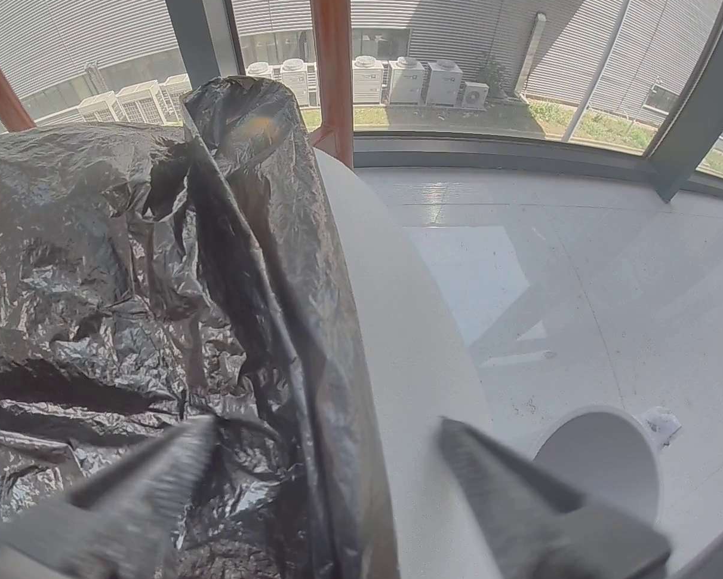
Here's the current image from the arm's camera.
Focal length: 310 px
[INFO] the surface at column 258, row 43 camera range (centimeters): 51.7
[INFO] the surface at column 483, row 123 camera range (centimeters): 77.2
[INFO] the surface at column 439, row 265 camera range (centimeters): 65.7
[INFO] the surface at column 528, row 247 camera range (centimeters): 70.1
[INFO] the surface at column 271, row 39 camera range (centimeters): 51.7
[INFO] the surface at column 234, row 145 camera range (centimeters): 8.1
